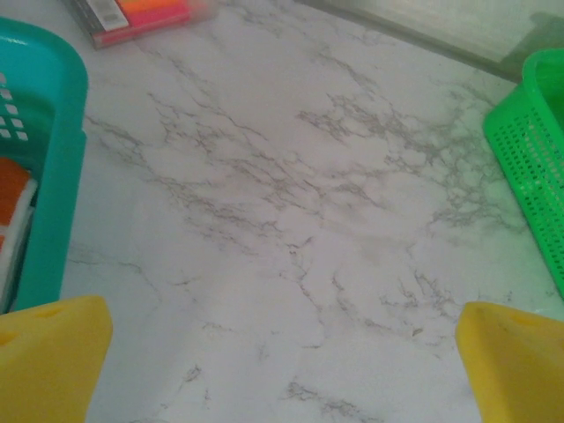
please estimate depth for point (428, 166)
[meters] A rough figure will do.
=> 0.43 meters
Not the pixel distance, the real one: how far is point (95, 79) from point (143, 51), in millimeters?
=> 56 millimeters
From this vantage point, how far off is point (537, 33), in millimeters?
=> 510 millimeters
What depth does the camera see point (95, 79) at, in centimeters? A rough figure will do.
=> 31 centimeters
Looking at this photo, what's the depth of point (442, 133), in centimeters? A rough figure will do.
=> 46 centimeters
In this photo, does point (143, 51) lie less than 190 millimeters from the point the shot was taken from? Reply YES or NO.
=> NO
